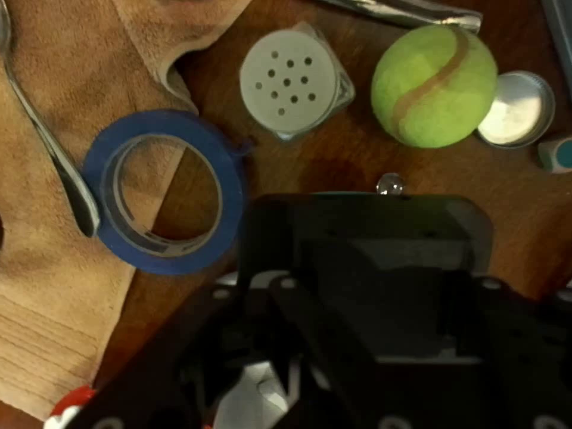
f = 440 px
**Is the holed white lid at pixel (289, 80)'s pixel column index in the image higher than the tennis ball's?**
no

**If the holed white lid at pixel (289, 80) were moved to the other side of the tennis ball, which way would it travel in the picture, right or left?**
right

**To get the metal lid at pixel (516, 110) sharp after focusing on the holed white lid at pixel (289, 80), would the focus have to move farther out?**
yes

